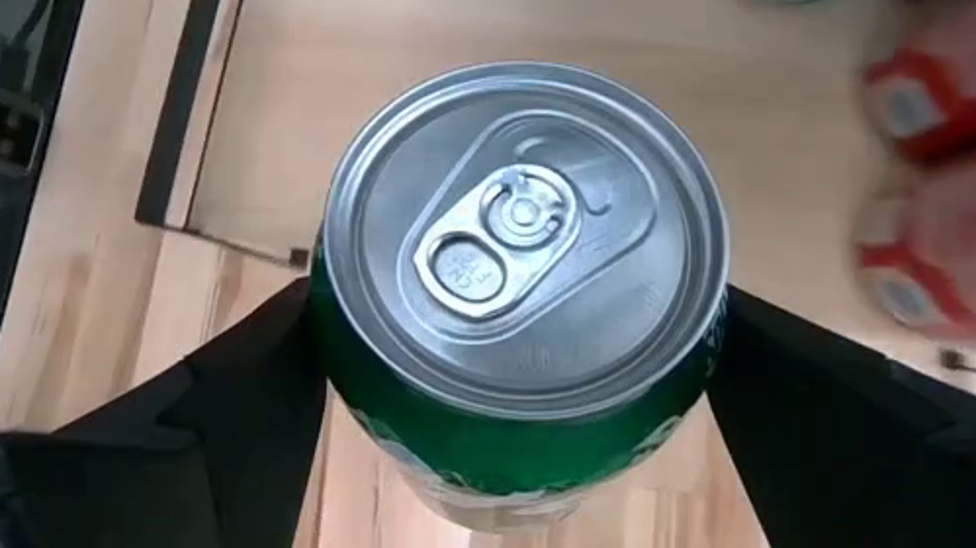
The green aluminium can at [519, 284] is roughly 0.06 m across.
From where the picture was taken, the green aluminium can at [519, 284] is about 0.08 m away.
